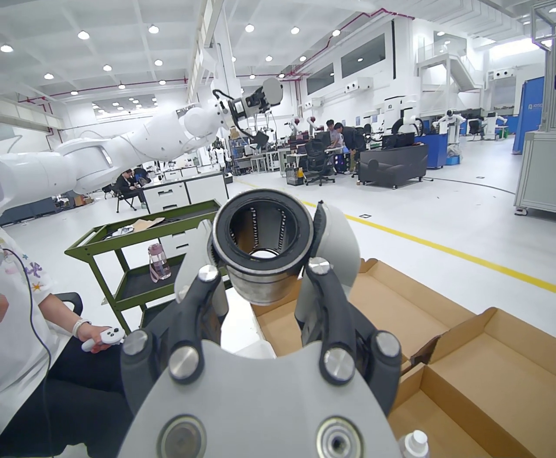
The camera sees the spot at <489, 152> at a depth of 4.1 meters.
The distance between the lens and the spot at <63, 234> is 3.3 meters.
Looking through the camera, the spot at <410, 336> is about 0.4 meters away.
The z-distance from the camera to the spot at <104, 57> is 4.8 meters.
